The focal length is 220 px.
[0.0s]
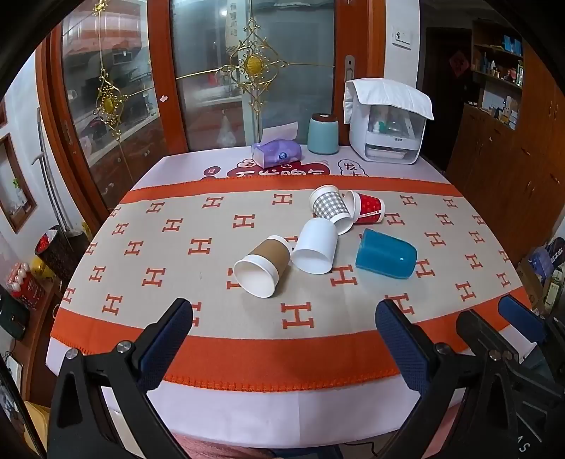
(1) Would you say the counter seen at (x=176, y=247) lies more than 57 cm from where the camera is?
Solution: No.
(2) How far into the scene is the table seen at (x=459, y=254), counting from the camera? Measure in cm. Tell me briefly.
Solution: 37.8 cm.
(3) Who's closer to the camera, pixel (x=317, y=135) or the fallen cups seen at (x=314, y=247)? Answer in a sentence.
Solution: The fallen cups seen at (x=314, y=247) are the nearer one.
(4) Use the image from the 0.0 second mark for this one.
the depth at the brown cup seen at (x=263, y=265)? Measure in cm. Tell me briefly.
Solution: Somewhere near 29.6 cm.
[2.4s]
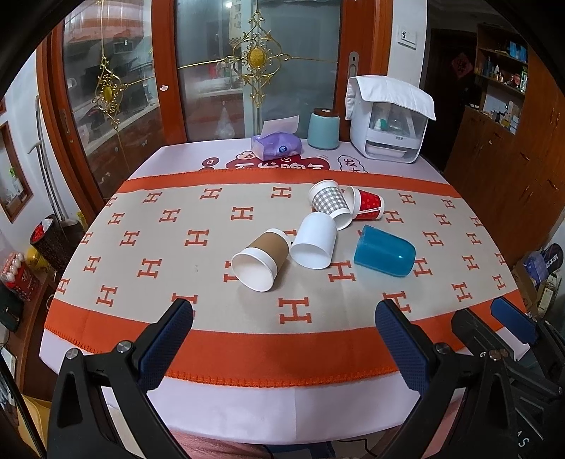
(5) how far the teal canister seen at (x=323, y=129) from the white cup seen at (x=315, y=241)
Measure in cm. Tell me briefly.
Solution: Approximately 50.0 cm.
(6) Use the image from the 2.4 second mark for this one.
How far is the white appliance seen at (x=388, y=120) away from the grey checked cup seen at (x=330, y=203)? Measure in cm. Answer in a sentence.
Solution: I'd say 46.4 cm.
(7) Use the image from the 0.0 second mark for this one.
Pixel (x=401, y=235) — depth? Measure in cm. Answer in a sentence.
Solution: Pixel (x=401, y=235) sits about 42.5 cm away.
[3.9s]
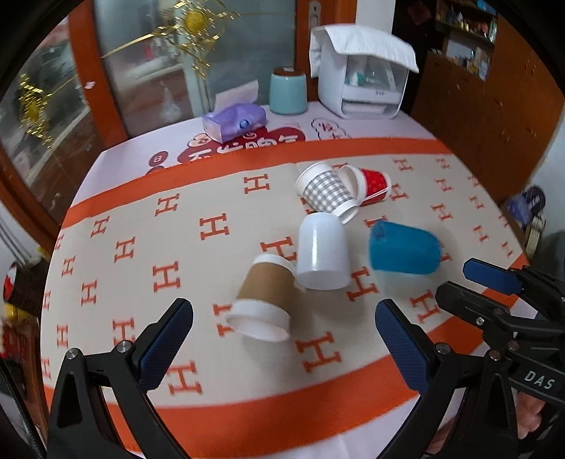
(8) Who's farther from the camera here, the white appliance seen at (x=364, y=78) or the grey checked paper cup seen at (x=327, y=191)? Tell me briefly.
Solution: the white appliance
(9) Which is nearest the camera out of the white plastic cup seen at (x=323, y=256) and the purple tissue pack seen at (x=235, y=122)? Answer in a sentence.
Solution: The nearer one is the white plastic cup.
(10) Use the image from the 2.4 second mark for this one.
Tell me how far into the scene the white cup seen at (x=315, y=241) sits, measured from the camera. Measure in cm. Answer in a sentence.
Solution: It's 33.2 cm away.
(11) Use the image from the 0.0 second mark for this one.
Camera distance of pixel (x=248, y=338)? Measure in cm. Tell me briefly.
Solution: Around 28.6 cm.
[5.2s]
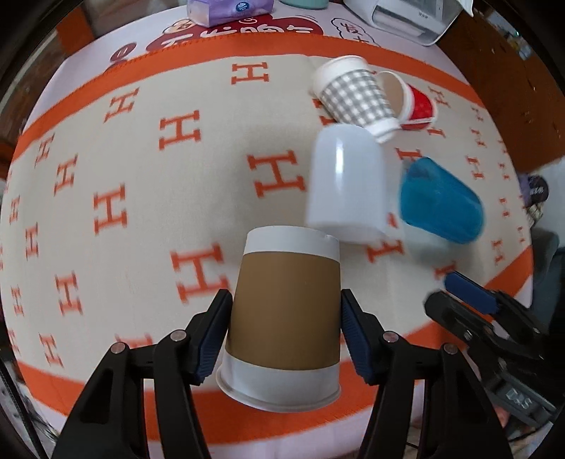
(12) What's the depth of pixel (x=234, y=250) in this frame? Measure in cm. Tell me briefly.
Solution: About 17.9 cm from the camera.
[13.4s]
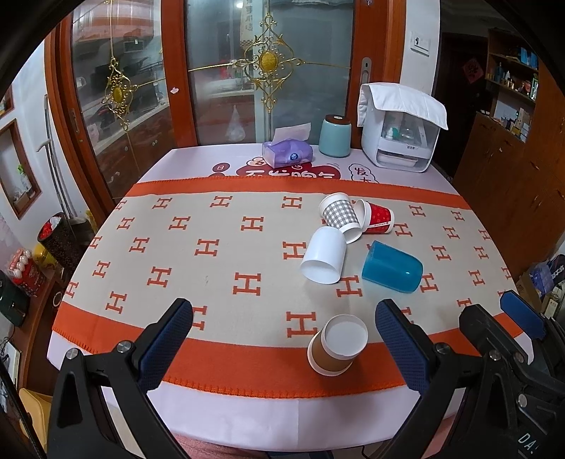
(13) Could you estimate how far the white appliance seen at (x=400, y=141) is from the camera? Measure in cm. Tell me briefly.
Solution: Approximately 58.2 cm.
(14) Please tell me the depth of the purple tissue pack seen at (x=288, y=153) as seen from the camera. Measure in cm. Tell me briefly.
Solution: Somewhere near 61.8 cm.
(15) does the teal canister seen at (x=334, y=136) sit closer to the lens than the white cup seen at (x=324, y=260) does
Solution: No.
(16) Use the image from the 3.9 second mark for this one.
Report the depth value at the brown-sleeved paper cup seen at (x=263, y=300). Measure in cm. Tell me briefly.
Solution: Around 20.5 cm.
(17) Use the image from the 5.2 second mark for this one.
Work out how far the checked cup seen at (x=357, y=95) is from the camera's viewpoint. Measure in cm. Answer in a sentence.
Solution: Its depth is about 15.7 cm.
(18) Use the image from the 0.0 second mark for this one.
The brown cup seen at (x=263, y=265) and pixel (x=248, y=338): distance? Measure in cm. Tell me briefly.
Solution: Roughly 10.8 cm.
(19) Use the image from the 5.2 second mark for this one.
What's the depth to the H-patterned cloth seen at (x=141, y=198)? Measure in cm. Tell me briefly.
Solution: 17.3 cm, roughly.
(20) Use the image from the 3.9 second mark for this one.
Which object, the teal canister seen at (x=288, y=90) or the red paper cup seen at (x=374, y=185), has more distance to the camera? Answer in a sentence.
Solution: It's the teal canister.
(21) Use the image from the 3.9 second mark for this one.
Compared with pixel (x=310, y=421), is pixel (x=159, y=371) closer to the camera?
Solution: Yes.
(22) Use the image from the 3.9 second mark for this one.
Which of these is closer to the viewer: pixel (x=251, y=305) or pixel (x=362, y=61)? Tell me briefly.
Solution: Pixel (x=251, y=305).
